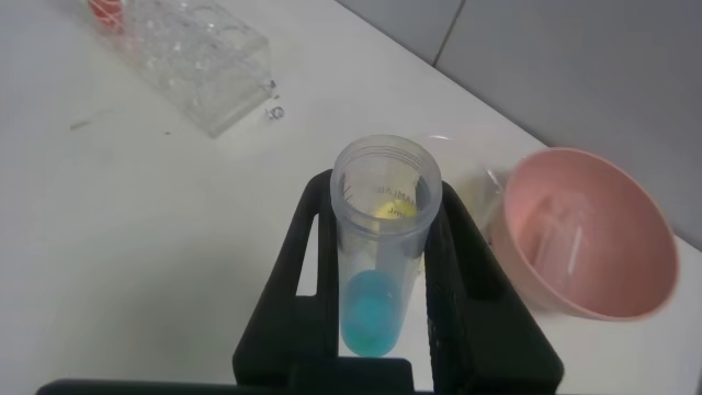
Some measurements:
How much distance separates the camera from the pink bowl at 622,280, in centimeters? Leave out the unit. 31.0
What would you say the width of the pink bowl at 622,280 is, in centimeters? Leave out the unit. 14.7
